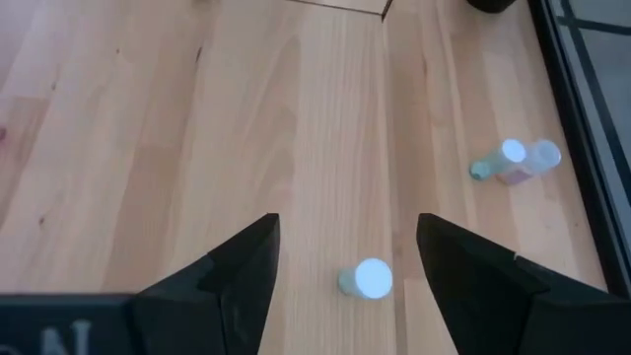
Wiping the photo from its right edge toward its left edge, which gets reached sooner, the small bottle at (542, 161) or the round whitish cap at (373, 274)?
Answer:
The small bottle.
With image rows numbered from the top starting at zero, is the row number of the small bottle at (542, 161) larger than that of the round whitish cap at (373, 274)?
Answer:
No.
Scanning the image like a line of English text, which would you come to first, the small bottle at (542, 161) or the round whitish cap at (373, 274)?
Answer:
The round whitish cap.
